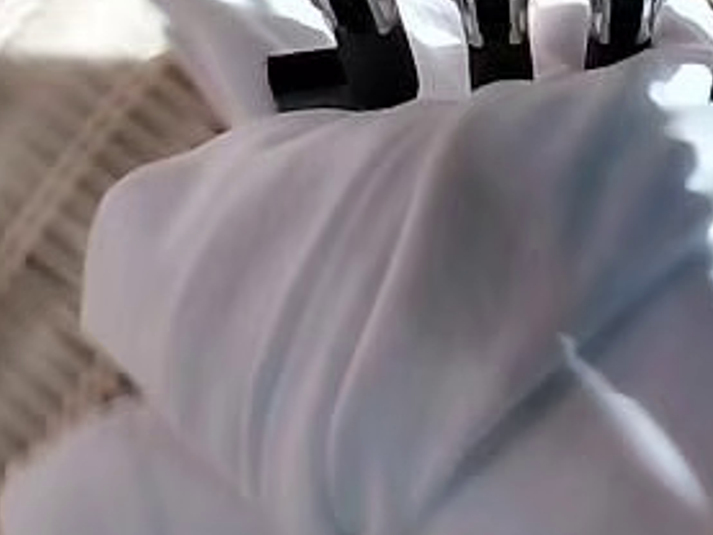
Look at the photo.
Prompt: the depth at point 348,420?
A) 6 cm
B) 3 cm
C) 13 cm
Response: C

Prompt: Who's farther from the camera here, point 117,327 or point 577,158?
A) point 577,158
B) point 117,327
Response: B

Prompt: Camera distance of point 124,461?
A) 17 cm
B) 4 cm
C) 8 cm
Response: A

Prompt: How far is point 220,16 from me, looking through this camera?
A) 21 cm
B) 11 cm
Response: A

